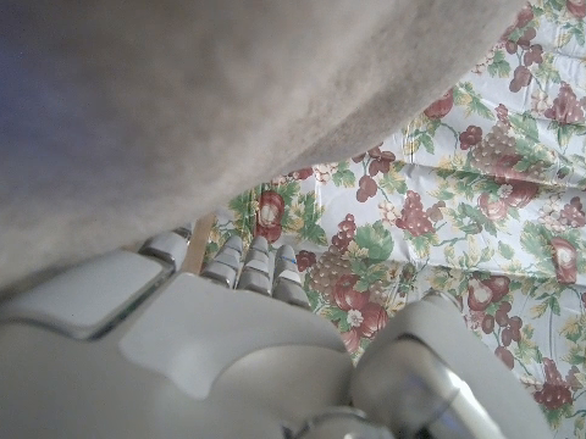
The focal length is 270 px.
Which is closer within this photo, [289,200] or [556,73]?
[289,200]

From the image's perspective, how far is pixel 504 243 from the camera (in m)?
0.55

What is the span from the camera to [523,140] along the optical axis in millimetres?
541

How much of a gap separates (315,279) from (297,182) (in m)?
0.18

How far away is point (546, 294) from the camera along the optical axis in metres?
0.54

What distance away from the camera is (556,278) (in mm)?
525

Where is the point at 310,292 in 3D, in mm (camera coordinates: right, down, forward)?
(37, 135, 537)

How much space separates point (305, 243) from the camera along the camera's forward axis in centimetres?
52.0

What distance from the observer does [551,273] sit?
1.722ft

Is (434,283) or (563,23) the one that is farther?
(563,23)

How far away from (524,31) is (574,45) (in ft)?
0.40

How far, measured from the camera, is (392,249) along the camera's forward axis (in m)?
0.52

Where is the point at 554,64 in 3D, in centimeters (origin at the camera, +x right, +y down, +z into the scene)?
(57.8, -31.6, 58.2)

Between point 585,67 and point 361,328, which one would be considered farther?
point 585,67

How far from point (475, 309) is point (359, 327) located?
0.812 ft

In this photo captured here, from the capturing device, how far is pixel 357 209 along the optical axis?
0.54 m

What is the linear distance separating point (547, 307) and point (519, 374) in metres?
0.15

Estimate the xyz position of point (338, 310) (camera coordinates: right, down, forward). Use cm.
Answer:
(9.3, 16.9, 53.3)

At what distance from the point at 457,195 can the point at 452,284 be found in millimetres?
178

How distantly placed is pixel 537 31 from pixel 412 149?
15.06 inches

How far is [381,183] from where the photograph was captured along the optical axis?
1.834 feet
